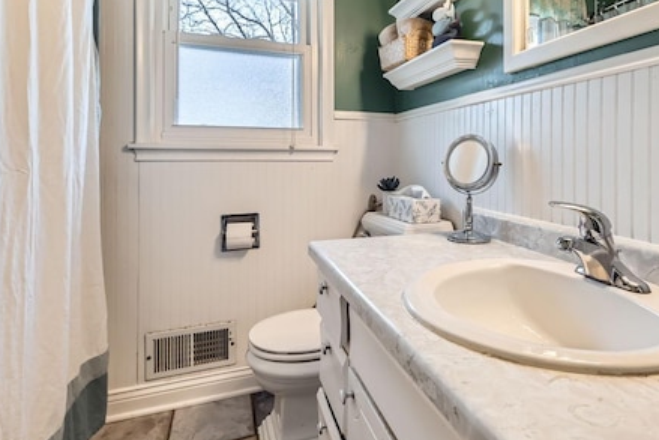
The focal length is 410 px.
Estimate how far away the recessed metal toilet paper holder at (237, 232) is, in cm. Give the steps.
Endpoints: (220, 233), (260, 233)
True size ≈ 17.5 cm
Apparent size = 260 - 220 = 40 px
Distance = focal length × true size / apparent size = 410 × 17.5 / 40 = 179.4 cm
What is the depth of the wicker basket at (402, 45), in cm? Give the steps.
Endpoints: (378, 53), (432, 24)
True size ≈ 24.9 cm
Apparent size = √((432 - 378)² + (53 - 24)²) = 61 px
Distance = focal length × true size / apparent size = 410 × 24.9 / 61 = 167.4 cm
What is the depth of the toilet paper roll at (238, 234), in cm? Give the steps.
Endpoints: (225, 238), (254, 238)
True size ≈ 12.7 cm
Apparent size = 254 - 225 = 29 px
Distance = focal length × true size / apparent size = 410 × 12.7 / 29 = 179.6 cm
